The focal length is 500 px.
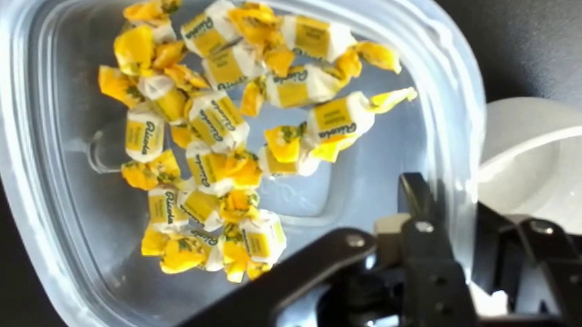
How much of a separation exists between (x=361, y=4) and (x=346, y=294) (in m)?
0.08

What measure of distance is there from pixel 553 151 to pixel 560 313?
0.867 feet

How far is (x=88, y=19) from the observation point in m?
0.18

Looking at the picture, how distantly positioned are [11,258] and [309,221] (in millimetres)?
209

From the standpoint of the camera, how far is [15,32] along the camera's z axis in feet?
0.56

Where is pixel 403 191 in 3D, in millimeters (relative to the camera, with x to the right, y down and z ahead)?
(35, 9, 152)

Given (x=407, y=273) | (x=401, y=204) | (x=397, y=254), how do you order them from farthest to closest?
(x=401, y=204) → (x=397, y=254) → (x=407, y=273)

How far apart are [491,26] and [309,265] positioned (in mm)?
219

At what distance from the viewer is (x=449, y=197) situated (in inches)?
5.72

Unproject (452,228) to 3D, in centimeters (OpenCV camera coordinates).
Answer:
(4.8, 1.9, 14.3)

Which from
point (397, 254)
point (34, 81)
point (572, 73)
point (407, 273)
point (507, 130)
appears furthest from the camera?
point (572, 73)

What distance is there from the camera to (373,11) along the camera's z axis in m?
0.14

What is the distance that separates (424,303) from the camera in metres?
0.09

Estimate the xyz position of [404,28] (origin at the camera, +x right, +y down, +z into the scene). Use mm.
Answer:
(32, -38, 137)

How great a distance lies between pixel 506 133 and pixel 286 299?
0.604ft

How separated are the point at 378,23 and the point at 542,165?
0.24m

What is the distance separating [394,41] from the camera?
14.1 cm

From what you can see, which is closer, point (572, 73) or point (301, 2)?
point (301, 2)

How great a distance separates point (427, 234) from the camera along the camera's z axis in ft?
0.40

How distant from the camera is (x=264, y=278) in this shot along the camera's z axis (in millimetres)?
107

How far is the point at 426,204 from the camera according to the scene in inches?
5.54

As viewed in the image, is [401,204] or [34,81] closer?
[401,204]

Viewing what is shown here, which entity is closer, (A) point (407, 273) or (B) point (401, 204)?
(A) point (407, 273)
